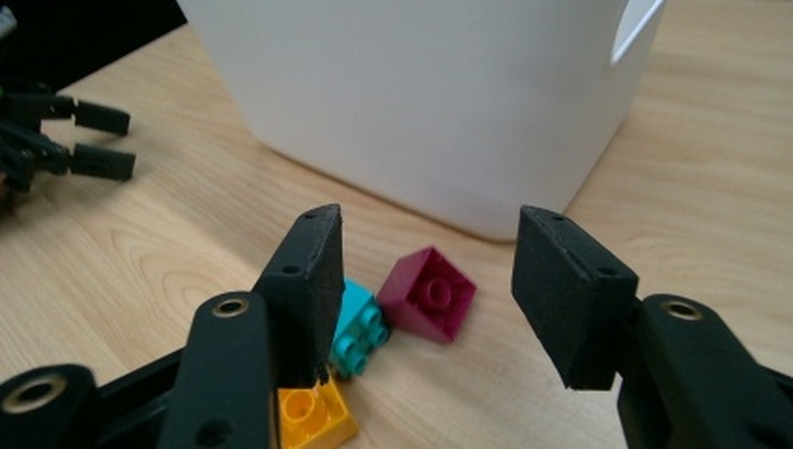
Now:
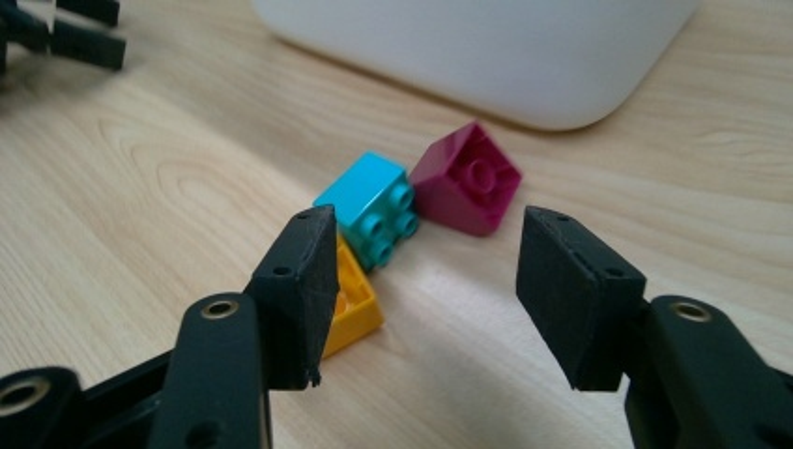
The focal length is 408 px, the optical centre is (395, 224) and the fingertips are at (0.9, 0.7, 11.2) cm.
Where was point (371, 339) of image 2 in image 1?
[349, 443]
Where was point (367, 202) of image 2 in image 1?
[343, 324]
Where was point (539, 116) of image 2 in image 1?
[488, 232]
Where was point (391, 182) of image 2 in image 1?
[362, 306]
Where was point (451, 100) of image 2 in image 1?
[416, 210]
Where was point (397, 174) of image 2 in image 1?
[366, 299]
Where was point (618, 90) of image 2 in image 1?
[561, 194]
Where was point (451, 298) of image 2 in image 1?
[418, 402]
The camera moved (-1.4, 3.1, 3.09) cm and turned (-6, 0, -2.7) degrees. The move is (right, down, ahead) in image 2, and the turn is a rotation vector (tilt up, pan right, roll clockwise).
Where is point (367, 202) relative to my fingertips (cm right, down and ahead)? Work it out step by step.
Same point in image 1: (343, 324)
Lens distortion: small
Without the rotation = (343, 324) rotated by (6, 0, 2.7) degrees = (340, 277)
Parallax in y = 277 - 202 = 75 px
Pixels from centre = 277 - 224 = 53 px
Depth = (focal length * move down - pixels from centre * move ahead) / parallax = (408 * 3.1 - 53 * 3.09) / 75 = (1264.8 - 163.77) / 75 = 1101.03 / 75 = 14.7 cm
Right of the camera = (x - centre x) * depth / focal length = (367 - 395) * 14.7 / 408 = -1.0 cm
Down from the camera = (y - centre y) * depth / focal length = (202 - 224) * 14.7 / 408 = -0.8 cm
From the fingertips = (right, down, depth) - fingertips = (-1.0, -0.8, 14.7) - (0.9, 0.7, 11.2) = (-1.9, -1.5, 3.5) cm
Would the fingertips close on that exact spot? no
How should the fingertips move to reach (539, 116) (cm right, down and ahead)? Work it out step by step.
Same point in image 1: (488, 232)
Lens distortion: small
Without the rotation = (488, 232) rotated by (6, 0, 2.7) degrees = (489, 194)
Parallax in y = 194 - 116 = 78 px
Pixels from centre = 194 - 224 = -30 px
Depth = (focal length * move down - pixels from centre * move ahead) / parallax = (408 * 3.1 - (-30) * 3.09) / 78 = (1264.8 - (-92.7)) / 78 = 1357.5 / 78 = 17.4 cm
Right of the camera = (x - centre x) * depth / focal length = (539 - 395) * 17.4 / 408 = 6.1 cm
Down from the camera = (y - centre y) * depth / focal length = (116 - 224) * 17.4 / 408 = -4.6 cm
From the fingertips = (right, down, depth) - fingertips = (6.1, -4.6, 17.4) - (0.9, 0.7, 11.2) = (5.2, -5.3, 6.2) cm
Would the fingertips close on that exact spot? no
